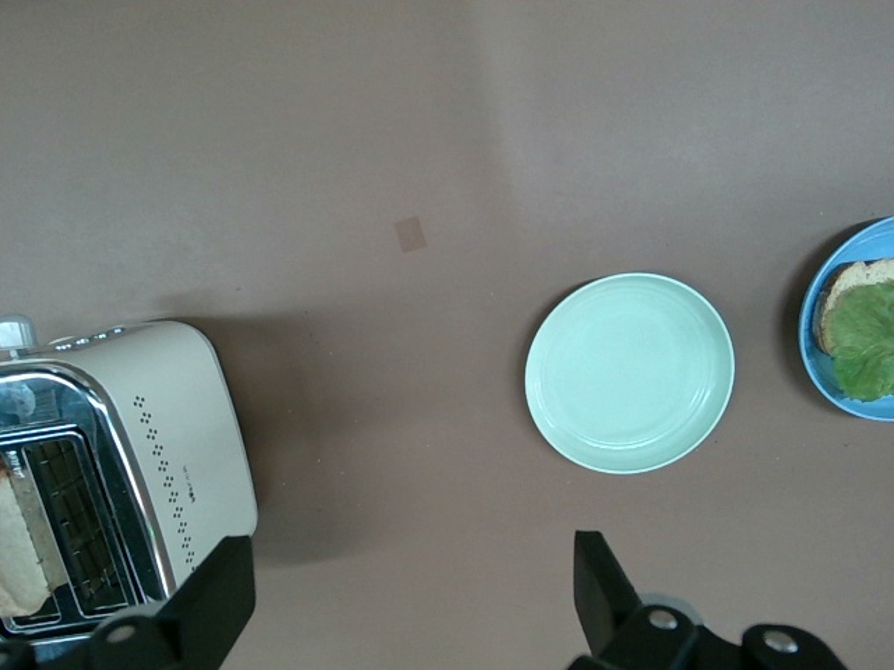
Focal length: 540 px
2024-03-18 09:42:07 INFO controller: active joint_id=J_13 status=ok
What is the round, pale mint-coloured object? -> It is an empty plate.
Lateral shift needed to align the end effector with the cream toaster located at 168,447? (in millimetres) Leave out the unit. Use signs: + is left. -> 211
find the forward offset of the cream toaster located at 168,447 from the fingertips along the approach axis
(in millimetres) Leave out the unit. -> 252
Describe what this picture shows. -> Seen from above, a toaster with bread in it, an empty mint-green plate and a blue plate holding bread and lettuce sit on a plain greyish-brown surface, with black gripper fingers at the bottom edge.
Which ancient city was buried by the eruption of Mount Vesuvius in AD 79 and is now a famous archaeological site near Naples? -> Pompeii
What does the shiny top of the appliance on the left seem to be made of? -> It seems to be made of polished metal.
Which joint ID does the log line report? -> J_13
